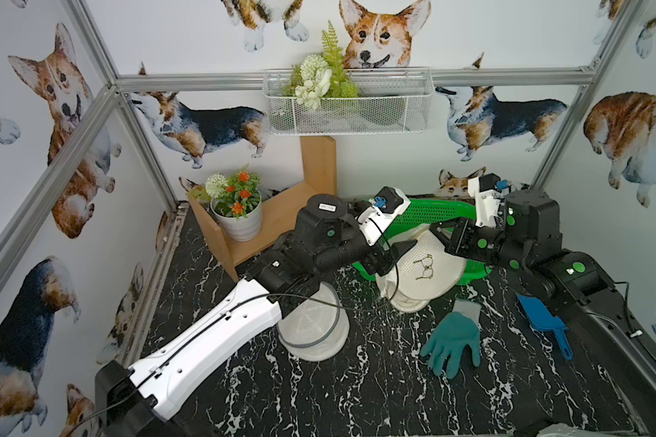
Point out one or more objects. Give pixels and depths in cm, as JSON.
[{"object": "white plant pot", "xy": [246, 228], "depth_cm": 99.1}, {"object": "artificial flower plant in pot", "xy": [235, 200], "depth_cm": 94.2}, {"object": "artificial fern and white flowers", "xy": [317, 77], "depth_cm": 80.3}, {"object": "teal rubber glove", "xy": [458, 329], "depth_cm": 95.2}]
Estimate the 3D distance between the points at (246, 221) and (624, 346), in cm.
77.6
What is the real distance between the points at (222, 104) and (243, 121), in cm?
7.1
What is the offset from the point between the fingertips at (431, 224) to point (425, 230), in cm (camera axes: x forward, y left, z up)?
1.3, 0.8, -1.1
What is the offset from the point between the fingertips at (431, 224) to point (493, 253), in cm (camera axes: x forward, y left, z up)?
-11.9, -7.0, -4.8
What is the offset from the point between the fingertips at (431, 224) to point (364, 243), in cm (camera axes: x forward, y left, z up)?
-12.0, 13.4, -3.3
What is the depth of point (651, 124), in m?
0.817
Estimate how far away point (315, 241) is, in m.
0.515
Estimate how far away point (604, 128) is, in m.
0.955
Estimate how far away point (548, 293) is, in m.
0.493
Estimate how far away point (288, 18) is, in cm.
85.6
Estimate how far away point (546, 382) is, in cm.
86.9
